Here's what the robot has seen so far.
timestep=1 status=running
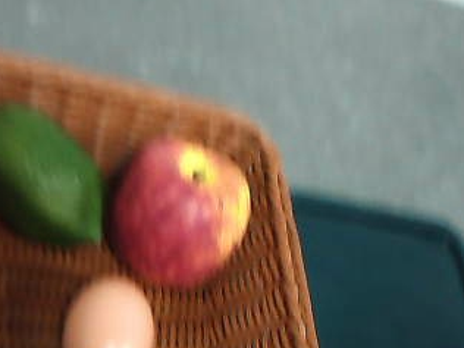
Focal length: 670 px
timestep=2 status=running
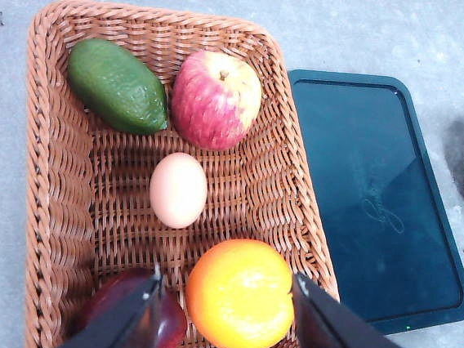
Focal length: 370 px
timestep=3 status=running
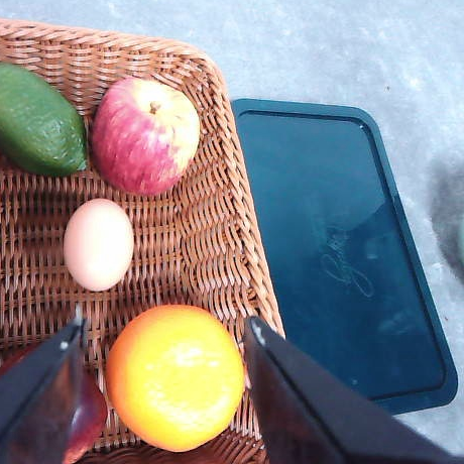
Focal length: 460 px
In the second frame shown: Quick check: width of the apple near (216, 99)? The apple near (216, 99) measures 0.069 metres across.
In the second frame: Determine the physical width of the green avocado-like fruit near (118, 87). The green avocado-like fruit near (118, 87) is roughly 0.053 metres across.
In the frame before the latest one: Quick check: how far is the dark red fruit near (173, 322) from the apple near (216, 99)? The estimated distance from the apple near (216, 99) to the dark red fruit near (173, 322) is 0.155 metres.
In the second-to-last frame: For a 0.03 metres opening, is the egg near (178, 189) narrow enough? no
